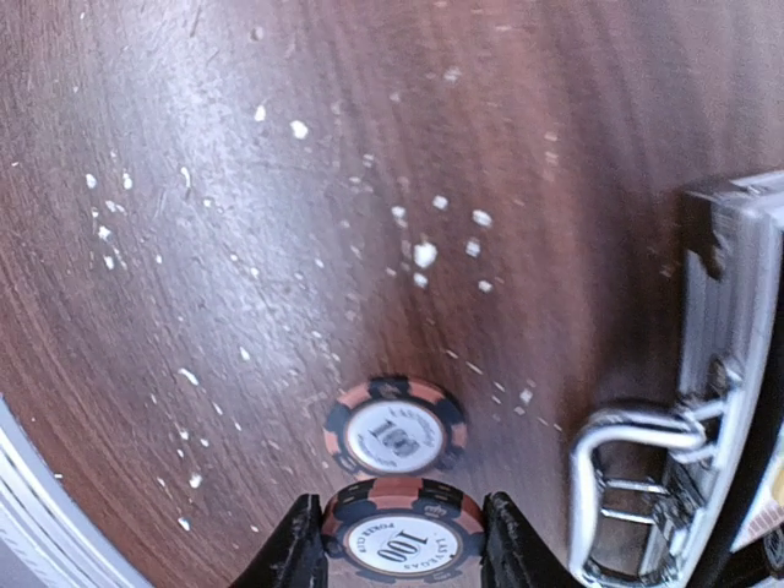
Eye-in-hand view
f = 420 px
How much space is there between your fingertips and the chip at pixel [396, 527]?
1.7 centimetres.
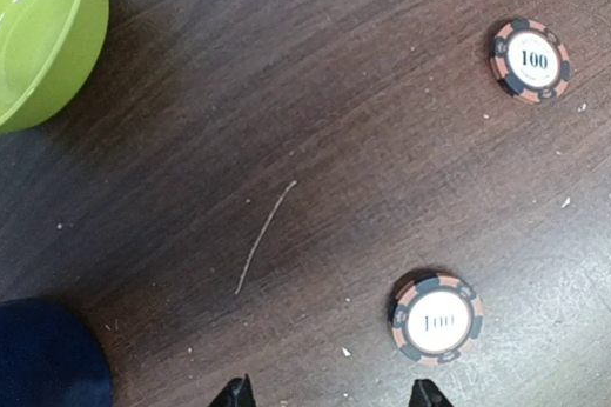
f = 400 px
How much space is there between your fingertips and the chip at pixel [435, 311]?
7.8 centimetres.
